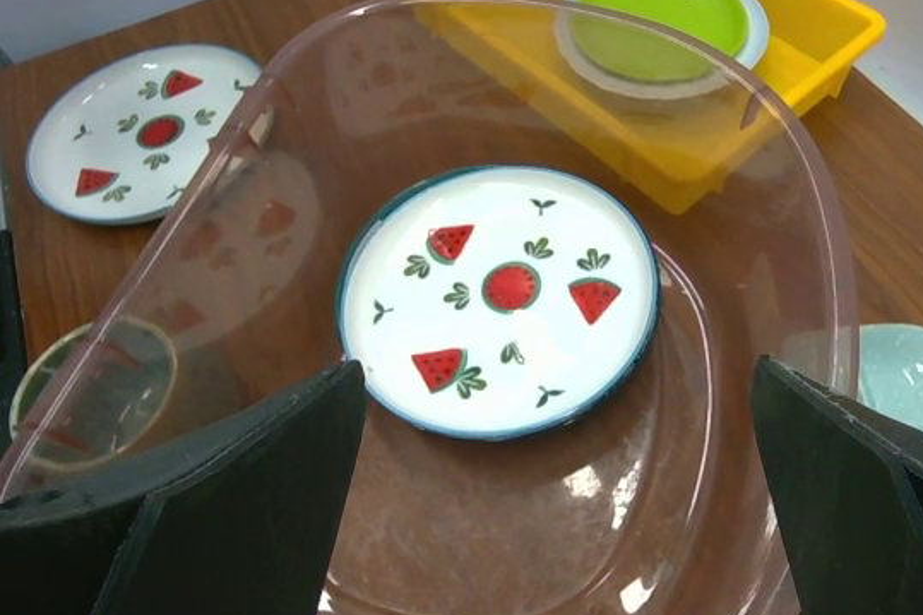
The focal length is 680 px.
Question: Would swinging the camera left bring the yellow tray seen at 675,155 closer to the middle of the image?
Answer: no

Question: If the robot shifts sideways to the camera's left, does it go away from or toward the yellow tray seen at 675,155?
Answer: away from

